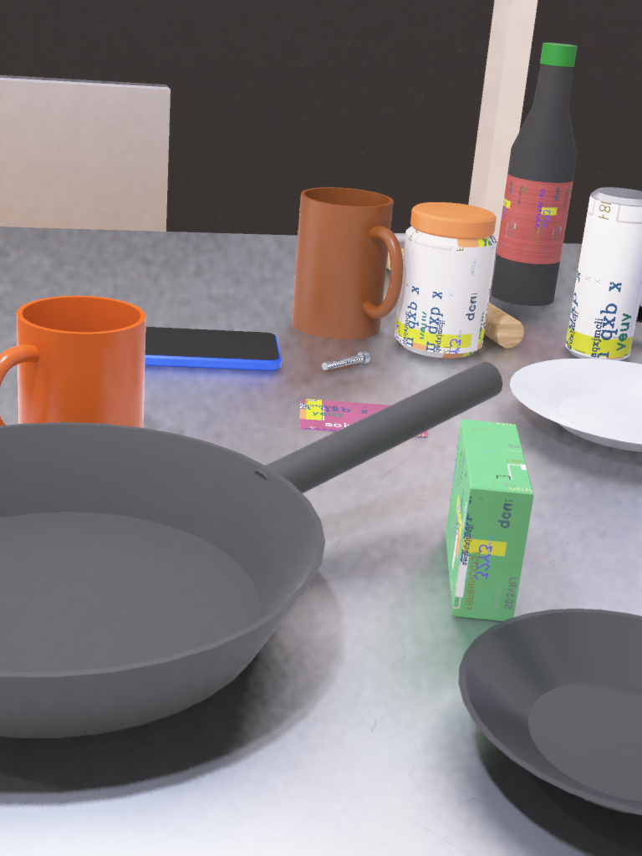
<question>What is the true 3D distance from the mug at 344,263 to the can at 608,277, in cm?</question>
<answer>20.8</answer>
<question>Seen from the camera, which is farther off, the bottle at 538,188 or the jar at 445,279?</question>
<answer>bottle</answer>
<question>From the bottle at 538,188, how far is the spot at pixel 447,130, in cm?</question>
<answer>286.9</answer>
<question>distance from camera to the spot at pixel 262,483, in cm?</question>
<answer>60.4</answer>
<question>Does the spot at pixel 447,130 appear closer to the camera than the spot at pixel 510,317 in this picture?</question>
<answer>No.</answer>
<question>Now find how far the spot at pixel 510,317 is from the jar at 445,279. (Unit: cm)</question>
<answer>8.9</answer>
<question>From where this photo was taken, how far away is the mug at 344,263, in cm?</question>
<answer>93.7</answer>
